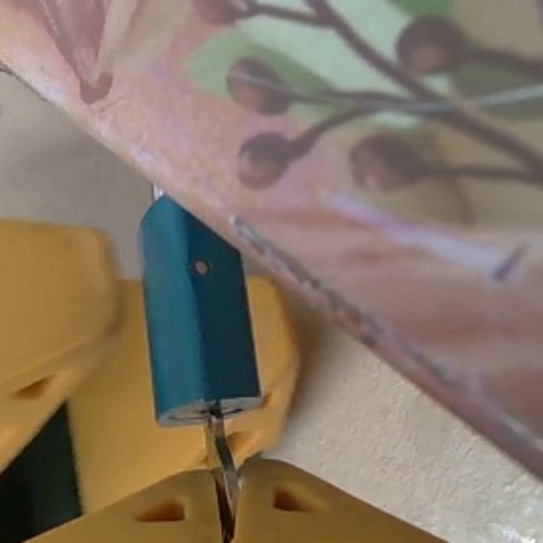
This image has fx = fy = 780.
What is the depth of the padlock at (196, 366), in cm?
8.8
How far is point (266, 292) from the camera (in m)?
0.131
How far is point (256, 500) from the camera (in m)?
0.082
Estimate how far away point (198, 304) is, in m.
0.082
